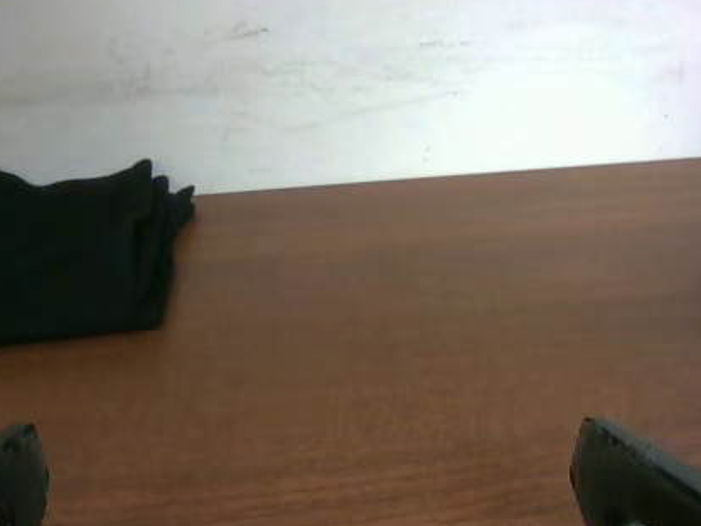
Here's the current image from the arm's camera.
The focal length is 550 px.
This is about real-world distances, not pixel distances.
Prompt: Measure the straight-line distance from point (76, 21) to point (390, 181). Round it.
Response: 36 centimeters.

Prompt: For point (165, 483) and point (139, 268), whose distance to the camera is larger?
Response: Point (139, 268).

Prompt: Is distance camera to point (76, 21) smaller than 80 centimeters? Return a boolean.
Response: True

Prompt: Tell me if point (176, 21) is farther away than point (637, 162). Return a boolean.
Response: False

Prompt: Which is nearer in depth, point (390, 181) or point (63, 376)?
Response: Point (63, 376).

